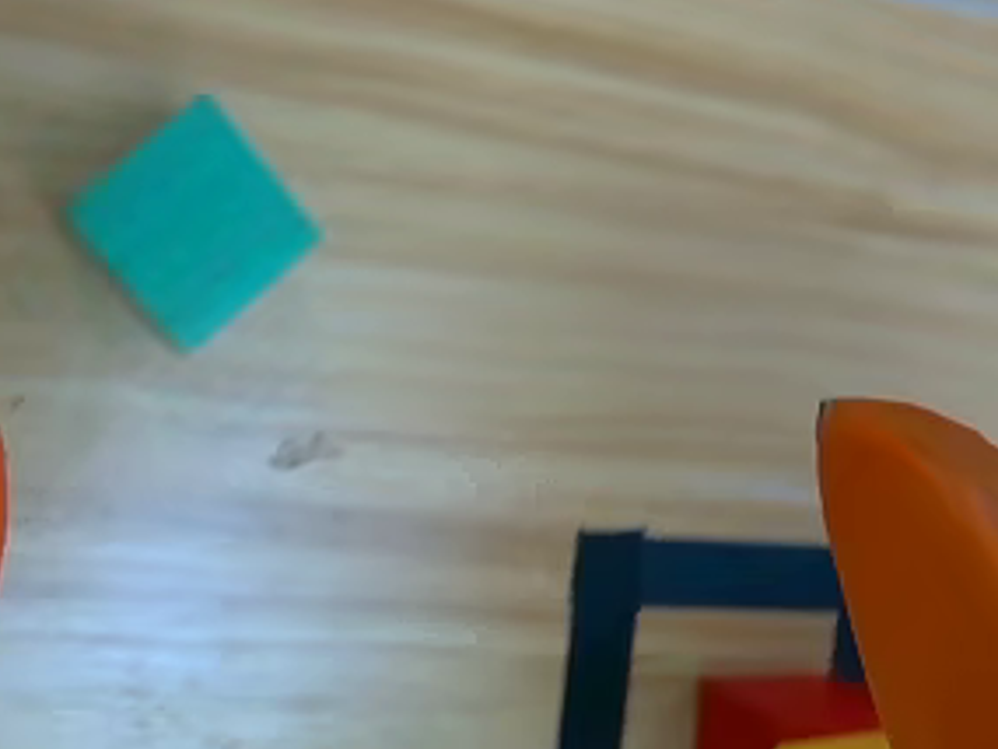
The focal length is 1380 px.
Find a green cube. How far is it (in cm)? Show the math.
Position in the image: (187, 218)
Opposite edges: (132, 151), (255, 295)
Apparent span = sqrt((255 - 132)^2 + (295 - 151)^2) = 189 px
Physical span: about 4.0 cm
Distance from the camera = focal length * physical span / apparent span = 1380 * 4.0 / 189 = 29.2 cm
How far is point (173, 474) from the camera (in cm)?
33.9
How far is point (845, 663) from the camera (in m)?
0.391
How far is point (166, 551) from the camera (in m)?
0.340
